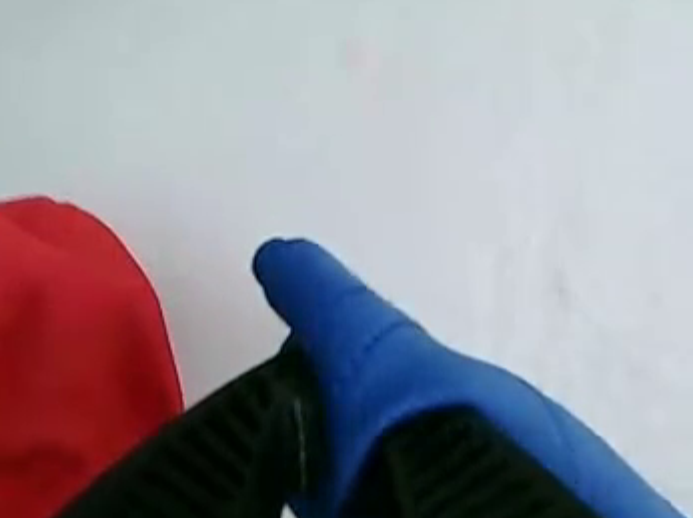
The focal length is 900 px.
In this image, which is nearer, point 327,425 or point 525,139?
point 327,425

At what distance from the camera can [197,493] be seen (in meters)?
0.10

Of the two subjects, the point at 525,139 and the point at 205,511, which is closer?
the point at 205,511

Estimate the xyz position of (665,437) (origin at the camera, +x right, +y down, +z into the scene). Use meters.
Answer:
(0.113, 0.063, 0.316)

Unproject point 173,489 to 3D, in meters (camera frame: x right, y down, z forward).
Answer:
(-0.019, 0.026, 0.103)

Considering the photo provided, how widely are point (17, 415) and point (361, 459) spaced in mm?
262

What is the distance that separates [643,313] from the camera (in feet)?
1.12

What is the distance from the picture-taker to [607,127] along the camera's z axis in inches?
15.33

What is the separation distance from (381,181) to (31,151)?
196mm

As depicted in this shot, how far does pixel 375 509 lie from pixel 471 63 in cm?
33.7

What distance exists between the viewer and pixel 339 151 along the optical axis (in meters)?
0.42

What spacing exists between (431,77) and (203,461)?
348mm

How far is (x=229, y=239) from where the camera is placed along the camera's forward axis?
1.351ft

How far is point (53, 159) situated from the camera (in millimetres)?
471

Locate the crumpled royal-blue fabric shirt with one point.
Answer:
(383,335)

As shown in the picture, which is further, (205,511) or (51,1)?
(51,1)

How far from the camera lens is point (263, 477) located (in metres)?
0.11

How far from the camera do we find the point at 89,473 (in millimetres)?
343
